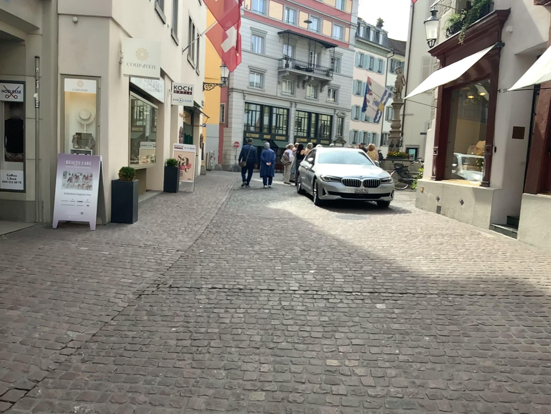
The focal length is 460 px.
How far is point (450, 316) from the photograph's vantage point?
3.68 meters

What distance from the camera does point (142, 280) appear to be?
15.2ft

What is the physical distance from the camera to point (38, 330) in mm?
3369

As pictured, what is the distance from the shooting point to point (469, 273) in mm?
4988

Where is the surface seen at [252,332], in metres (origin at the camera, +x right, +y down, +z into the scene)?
(-0.14, 0.91, 3.39)

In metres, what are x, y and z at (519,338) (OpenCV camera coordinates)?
(1.77, 0.94, 3.30)

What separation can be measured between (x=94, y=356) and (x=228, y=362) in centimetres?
88

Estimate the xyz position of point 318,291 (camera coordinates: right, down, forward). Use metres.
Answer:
(0.45, 0.79, 4.34)

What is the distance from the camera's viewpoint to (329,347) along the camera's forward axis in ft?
10.3

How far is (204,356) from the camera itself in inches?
119

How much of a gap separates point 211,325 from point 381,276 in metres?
2.10

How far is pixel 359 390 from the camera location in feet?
8.53

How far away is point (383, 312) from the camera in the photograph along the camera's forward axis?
3.78 m

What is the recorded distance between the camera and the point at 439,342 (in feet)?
10.5

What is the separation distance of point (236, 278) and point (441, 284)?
2043 millimetres

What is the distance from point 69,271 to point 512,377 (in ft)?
13.5

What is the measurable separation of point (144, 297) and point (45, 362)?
128 centimetres
